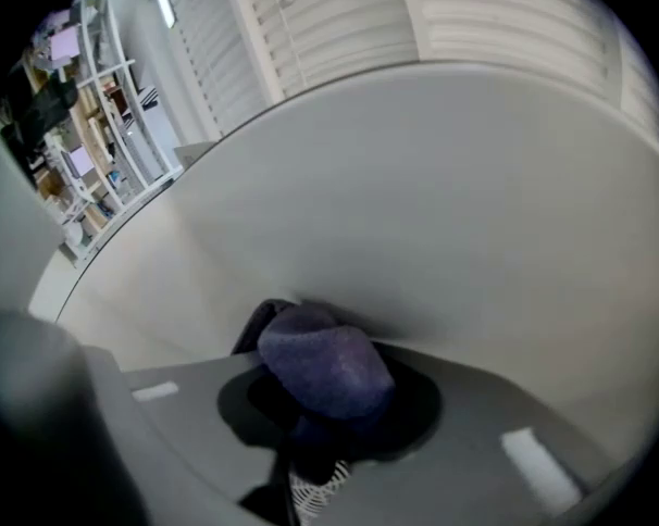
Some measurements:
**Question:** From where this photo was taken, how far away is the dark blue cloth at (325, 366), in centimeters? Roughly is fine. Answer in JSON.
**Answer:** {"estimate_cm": 6}

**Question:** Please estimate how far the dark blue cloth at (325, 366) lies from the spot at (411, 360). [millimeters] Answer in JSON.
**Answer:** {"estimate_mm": 44}

